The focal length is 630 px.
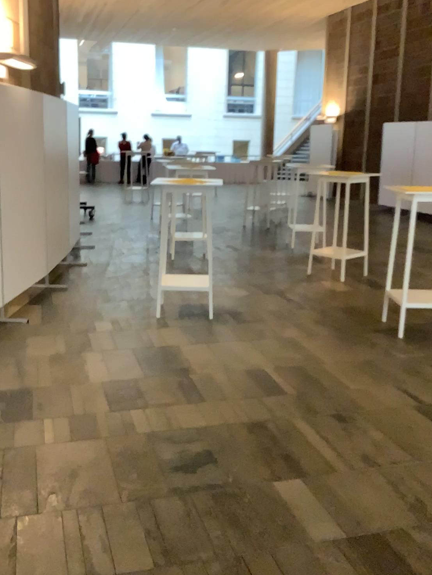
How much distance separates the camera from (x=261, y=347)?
15.5ft

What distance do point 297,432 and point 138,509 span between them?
1059mm

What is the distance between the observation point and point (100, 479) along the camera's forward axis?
9.56ft

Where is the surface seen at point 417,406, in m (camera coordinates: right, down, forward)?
(1.19, 0.70, 3.80)

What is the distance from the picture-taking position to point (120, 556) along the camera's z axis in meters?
2.42

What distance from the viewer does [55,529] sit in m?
2.55

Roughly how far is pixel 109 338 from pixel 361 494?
251cm

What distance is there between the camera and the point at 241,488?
2.88m

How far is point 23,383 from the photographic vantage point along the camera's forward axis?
13.0 feet

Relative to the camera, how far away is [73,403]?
3704 mm

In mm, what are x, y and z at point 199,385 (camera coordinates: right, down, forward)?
(-102, 621, 4015)

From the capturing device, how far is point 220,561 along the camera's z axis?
94.7 inches

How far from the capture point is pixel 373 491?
2.89 meters

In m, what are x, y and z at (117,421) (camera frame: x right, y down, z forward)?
(-0.54, 0.74, 3.50)

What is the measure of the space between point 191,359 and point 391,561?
7.38 feet
